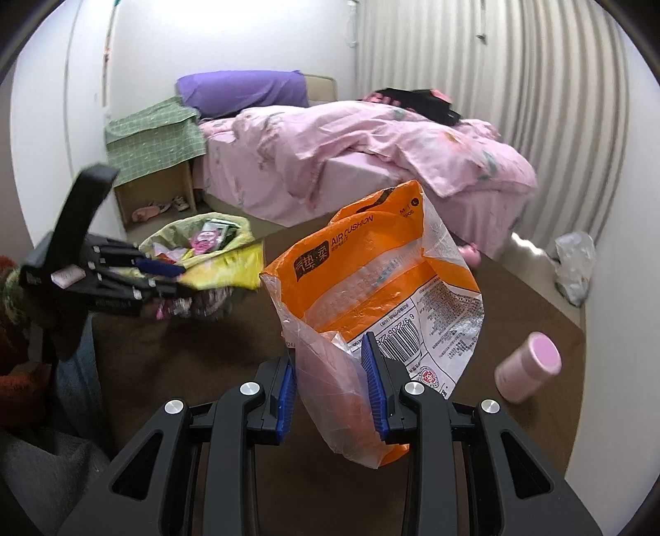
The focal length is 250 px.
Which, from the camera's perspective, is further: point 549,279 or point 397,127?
point 549,279

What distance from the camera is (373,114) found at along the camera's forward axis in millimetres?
622

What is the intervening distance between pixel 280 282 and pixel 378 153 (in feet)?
1.761

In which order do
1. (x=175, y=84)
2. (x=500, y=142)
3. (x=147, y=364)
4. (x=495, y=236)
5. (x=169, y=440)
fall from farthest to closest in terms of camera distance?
(x=500, y=142), (x=175, y=84), (x=495, y=236), (x=147, y=364), (x=169, y=440)

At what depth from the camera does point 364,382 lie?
0.098 meters

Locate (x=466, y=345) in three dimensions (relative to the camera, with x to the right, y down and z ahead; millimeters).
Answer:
(87, 43, 144)

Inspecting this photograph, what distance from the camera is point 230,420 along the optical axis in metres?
0.061

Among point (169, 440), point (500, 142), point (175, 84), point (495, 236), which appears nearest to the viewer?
point (169, 440)

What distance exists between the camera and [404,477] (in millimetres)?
155

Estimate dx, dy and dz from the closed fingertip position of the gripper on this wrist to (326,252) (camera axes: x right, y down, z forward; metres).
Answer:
(-0.003, -0.050, 0.007)

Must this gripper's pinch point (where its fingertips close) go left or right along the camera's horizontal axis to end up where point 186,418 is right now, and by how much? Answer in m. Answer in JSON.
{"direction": "left", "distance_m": 0.045}

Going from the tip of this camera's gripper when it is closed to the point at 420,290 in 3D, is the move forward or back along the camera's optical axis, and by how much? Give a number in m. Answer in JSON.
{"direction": "forward", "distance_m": 0.025}

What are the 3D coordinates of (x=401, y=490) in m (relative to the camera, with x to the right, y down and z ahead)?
(0.057, 0.170, 0.146)

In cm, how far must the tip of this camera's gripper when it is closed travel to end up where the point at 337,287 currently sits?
3.4

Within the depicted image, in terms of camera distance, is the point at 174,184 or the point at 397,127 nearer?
the point at 397,127

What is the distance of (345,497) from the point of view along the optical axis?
5.59 inches

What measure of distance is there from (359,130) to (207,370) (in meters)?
0.664

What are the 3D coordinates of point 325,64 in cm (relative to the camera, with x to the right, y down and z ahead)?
(-4.9, -220.3, 195.2)

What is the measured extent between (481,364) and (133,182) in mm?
2170

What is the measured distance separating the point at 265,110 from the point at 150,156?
986 millimetres

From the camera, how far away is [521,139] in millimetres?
1347

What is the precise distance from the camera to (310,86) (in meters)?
1.913

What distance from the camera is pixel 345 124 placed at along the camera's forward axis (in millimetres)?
615

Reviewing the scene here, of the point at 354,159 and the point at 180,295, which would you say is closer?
the point at 180,295

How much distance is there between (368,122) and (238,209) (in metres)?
0.832

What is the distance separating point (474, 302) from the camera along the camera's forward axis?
5.86 inches
